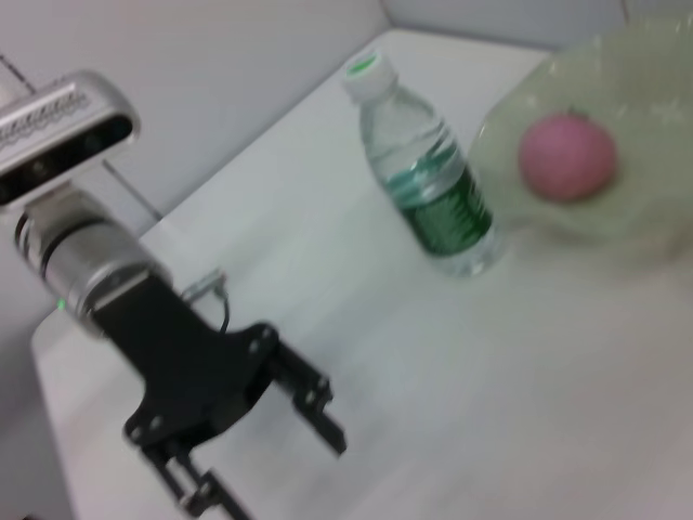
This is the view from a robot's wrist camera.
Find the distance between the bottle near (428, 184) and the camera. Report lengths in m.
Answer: 0.428
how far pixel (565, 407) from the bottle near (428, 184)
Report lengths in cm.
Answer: 16.0
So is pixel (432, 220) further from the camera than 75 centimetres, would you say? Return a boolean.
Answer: false
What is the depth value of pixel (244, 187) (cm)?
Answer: 76.2
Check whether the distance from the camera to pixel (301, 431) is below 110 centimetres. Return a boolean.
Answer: true
